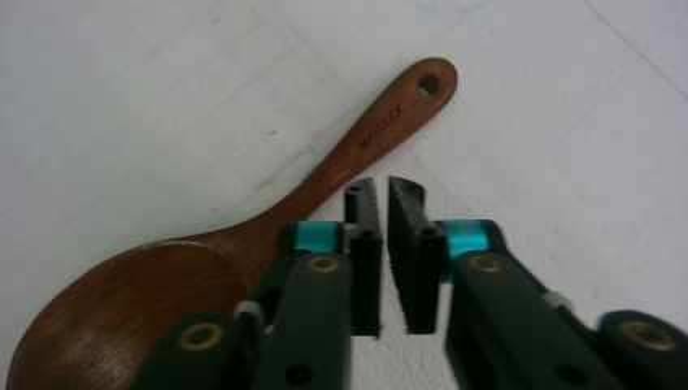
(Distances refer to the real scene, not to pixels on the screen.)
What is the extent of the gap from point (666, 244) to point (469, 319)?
0.154 meters

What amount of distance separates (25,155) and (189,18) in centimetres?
8.6

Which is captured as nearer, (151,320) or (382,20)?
(151,320)

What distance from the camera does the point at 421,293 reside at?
0.255 ft

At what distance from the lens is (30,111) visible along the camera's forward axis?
141mm

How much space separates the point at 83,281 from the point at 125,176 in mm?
42

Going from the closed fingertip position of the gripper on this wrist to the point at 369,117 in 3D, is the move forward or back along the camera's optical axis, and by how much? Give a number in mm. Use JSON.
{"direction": "forward", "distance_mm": 35}

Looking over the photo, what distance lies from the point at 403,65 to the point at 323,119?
0.044 metres

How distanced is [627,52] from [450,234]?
16.4 cm

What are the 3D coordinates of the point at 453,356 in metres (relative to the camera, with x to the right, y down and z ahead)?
(0.022, 0.033, 0.071)

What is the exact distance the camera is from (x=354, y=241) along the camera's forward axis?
3.00 inches

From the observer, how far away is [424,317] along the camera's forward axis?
79 mm

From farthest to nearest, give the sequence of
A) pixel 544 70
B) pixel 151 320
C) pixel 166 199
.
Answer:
1. pixel 544 70
2. pixel 166 199
3. pixel 151 320

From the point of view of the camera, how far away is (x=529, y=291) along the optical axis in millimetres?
61

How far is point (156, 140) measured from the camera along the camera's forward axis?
14.4 centimetres

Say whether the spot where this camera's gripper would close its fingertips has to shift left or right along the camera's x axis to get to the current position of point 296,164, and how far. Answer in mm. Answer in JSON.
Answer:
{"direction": "left", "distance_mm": 29}

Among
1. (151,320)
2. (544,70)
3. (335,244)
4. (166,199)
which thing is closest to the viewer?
(335,244)

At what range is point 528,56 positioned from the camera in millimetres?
165

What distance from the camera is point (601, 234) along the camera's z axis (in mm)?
155

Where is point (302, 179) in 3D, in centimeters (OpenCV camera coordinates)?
(-1.7, -0.6, 14.7)

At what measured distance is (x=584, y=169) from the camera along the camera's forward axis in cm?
15.9

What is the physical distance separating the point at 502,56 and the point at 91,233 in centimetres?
19.2

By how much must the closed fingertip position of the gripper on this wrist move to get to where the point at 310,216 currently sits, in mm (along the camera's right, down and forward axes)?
(-22, 3, 31)

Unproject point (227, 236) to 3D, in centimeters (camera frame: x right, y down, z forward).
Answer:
(-4.1, 1.5, 12.5)

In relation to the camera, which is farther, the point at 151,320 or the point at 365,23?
the point at 365,23

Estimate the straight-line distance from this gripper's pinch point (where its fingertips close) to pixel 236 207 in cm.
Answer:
6.1
